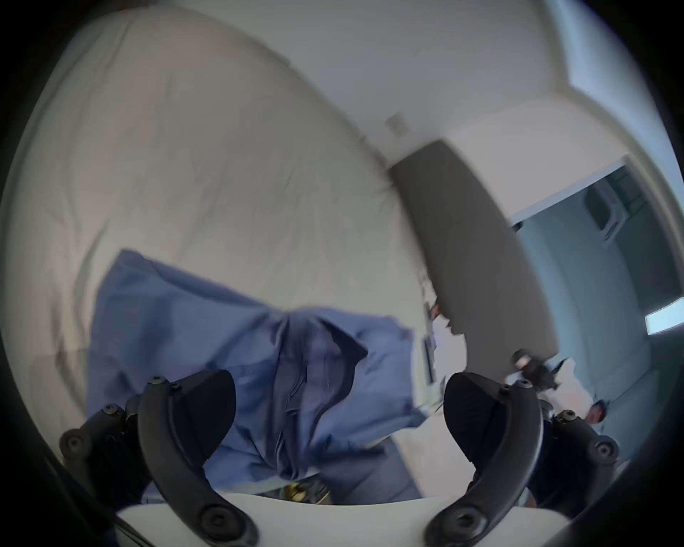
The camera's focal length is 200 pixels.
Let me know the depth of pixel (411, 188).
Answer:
The depth is 46.4 in.
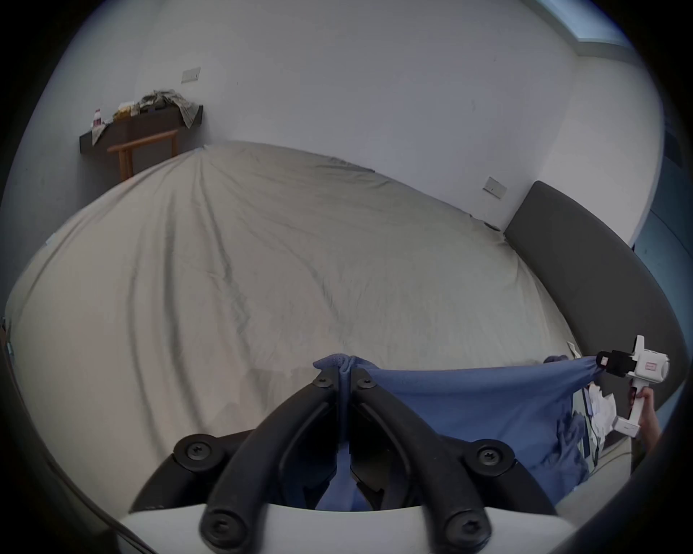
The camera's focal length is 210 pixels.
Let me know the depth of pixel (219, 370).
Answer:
The depth is 7.7 in.
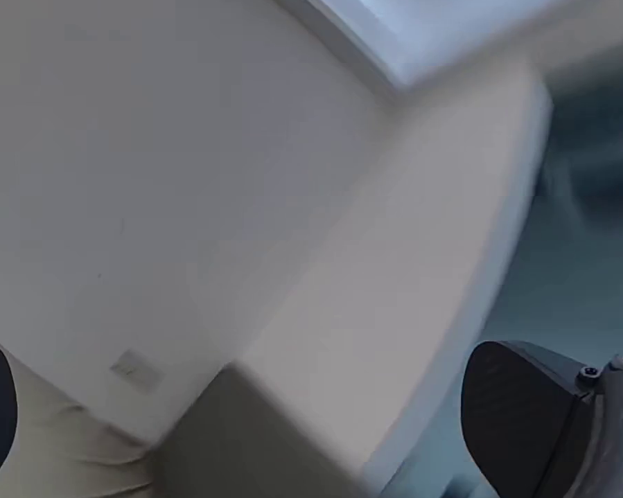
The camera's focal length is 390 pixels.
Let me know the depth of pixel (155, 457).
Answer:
The depth is 47.2 in.
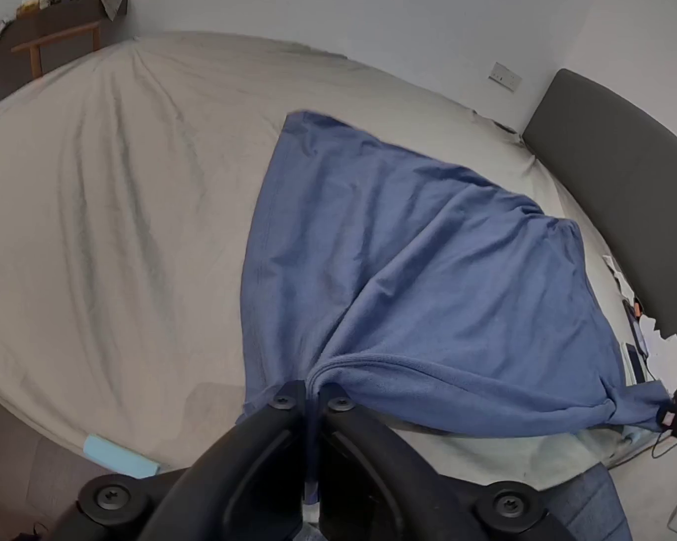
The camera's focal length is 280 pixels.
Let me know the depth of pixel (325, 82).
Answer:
The depth is 27.0 in.
